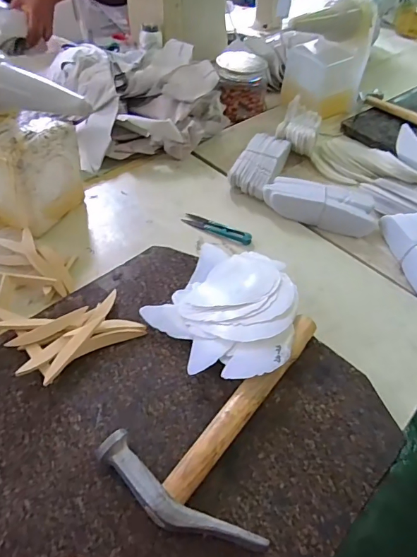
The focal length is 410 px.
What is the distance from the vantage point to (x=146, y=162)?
653mm

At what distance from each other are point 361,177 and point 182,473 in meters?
0.557

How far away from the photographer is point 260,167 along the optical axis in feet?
2.030

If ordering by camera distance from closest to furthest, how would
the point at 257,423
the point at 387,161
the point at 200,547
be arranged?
the point at 200,547, the point at 257,423, the point at 387,161

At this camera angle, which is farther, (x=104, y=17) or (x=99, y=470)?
(x=104, y=17)

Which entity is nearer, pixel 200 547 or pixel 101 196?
pixel 200 547

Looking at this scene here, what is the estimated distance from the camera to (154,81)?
64.9cm

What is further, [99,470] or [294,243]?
[294,243]

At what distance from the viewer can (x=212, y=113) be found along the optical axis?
69.6 centimetres

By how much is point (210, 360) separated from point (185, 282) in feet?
0.373

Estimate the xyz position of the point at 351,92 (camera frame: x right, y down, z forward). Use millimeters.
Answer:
(280, -365, 795)

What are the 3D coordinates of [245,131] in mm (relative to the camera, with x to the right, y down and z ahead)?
(73, -285, 789)

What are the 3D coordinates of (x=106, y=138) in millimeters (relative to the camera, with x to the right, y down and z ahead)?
(-157, -215, 623)

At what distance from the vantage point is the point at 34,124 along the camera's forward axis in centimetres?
48.1

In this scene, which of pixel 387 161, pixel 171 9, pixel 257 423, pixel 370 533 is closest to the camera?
pixel 257 423

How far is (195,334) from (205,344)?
17mm

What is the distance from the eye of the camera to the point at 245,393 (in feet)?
1.220

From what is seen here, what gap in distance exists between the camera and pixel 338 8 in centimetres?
68.5

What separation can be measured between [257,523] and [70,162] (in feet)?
1.458

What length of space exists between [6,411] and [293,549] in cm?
26.2

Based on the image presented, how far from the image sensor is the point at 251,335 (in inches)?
15.74

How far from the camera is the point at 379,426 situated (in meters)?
0.388

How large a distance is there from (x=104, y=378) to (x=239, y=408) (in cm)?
13.2
